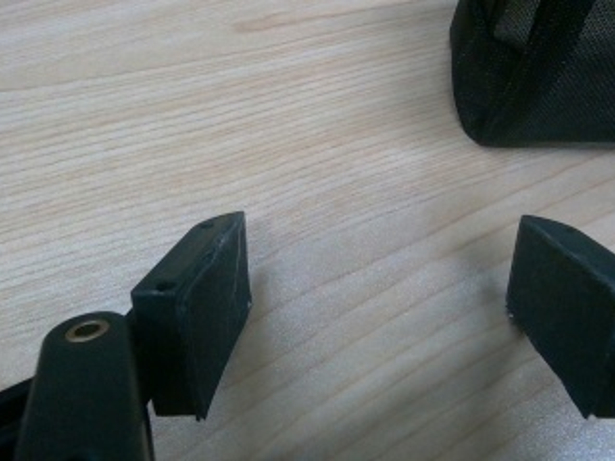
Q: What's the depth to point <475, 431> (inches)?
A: 3.6
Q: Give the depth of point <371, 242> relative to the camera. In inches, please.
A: 4.5
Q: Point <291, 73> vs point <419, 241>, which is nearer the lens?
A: point <419, 241>
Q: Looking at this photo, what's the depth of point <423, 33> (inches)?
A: 5.9
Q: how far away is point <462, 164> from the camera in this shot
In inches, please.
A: 4.9
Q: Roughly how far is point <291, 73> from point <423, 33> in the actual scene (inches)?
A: 2.1
